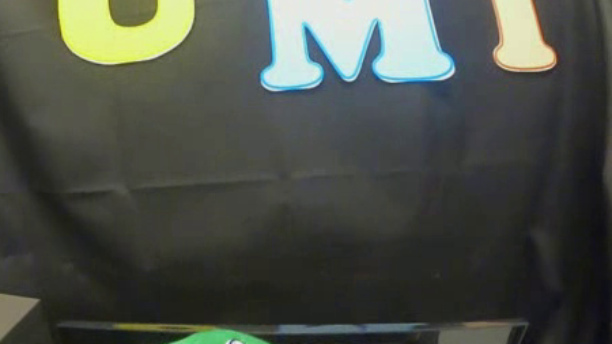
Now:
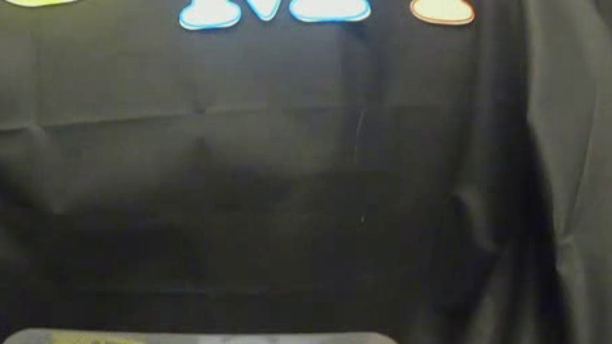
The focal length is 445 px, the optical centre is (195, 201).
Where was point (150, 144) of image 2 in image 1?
[237, 207]
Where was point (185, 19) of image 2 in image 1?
[267, 80]
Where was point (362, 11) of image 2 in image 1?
[446, 70]
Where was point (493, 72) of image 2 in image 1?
[573, 116]
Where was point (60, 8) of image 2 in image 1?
[138, 67]
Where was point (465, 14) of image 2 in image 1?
[548, 59]
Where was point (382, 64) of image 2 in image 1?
[464, 122]
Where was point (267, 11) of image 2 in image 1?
[350, 71]
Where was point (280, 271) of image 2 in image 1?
[359, 321]
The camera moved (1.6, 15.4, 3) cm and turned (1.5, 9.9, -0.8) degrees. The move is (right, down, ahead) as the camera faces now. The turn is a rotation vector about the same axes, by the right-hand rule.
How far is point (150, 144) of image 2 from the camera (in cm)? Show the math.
Match in image 1: (237, 207)
Lens distortion: too large to triangulate
Depth by eye: about 80.1 cm
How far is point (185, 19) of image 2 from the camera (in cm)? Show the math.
Match in image 1: (267, 80)
Lens distortion: too large to triangulate
Depth by eye: about 75.0 cm
